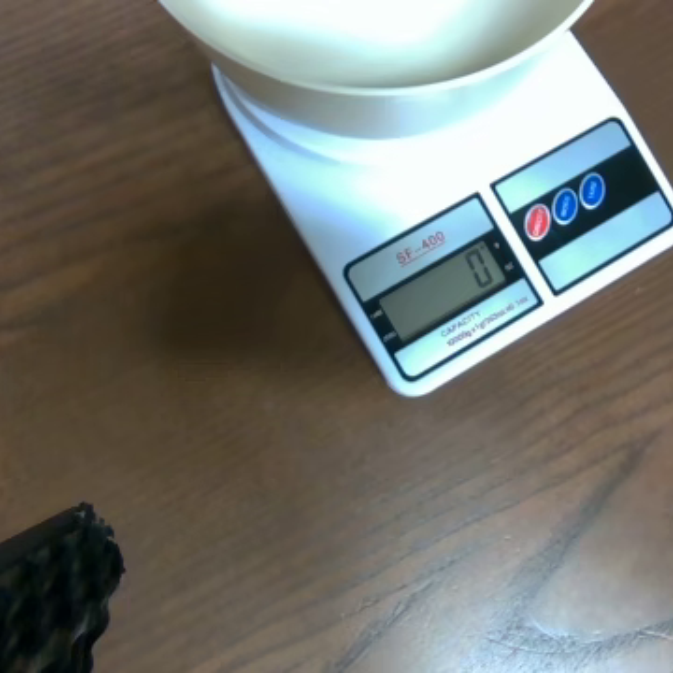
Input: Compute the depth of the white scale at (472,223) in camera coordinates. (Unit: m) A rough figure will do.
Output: 0.26 m
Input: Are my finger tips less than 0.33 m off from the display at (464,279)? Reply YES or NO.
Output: YES
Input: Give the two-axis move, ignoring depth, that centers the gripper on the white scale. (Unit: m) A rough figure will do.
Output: 0.03 m right; 0.00 m up
